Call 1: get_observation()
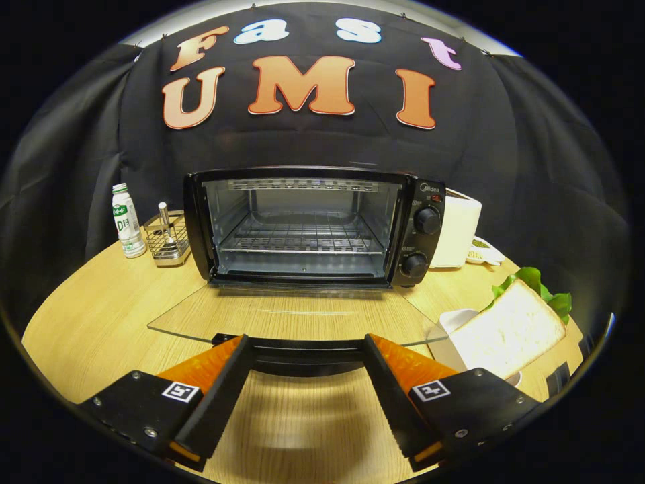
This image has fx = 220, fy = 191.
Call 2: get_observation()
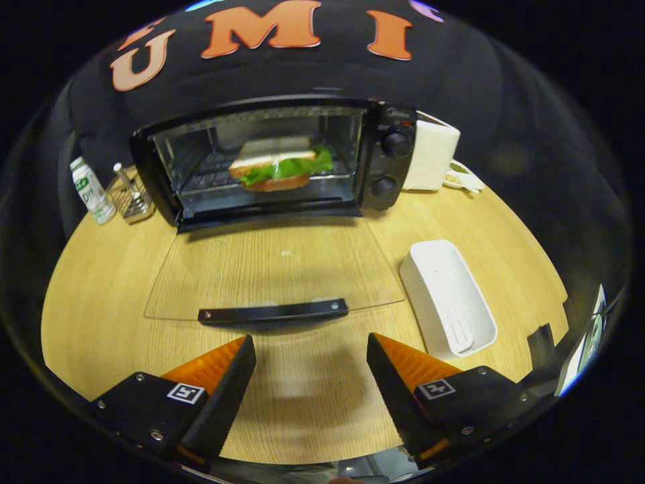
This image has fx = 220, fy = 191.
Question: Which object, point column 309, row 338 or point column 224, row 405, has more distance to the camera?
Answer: point column 309, row 338

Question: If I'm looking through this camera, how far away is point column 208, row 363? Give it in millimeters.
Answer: 92

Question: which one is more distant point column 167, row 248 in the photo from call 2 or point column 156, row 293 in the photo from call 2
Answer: point column 167, row 248 in the photo from call 2

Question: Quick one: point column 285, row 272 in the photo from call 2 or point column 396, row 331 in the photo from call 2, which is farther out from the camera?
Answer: point column 285, row 272 in the photo from call 2

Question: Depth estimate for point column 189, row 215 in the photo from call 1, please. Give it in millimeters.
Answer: 234

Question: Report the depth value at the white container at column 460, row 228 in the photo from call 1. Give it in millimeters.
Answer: 346

